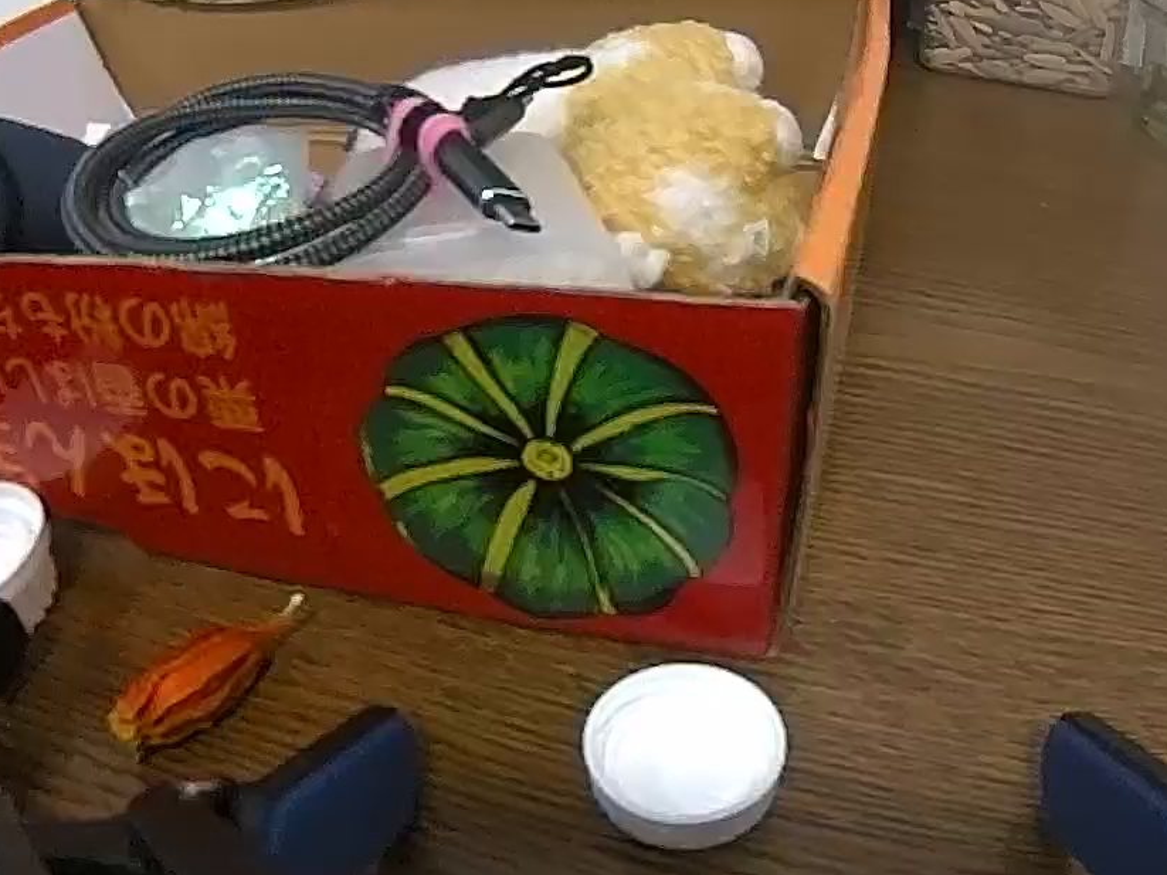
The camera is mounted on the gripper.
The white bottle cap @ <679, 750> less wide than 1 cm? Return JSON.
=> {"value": false}
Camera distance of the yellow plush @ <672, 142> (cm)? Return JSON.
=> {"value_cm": 24.3}
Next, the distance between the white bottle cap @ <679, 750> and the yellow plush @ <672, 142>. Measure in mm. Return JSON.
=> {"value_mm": 150}
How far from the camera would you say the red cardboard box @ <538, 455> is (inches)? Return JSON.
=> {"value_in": 6.1}
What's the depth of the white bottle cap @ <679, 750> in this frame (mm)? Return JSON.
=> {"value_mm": 153}
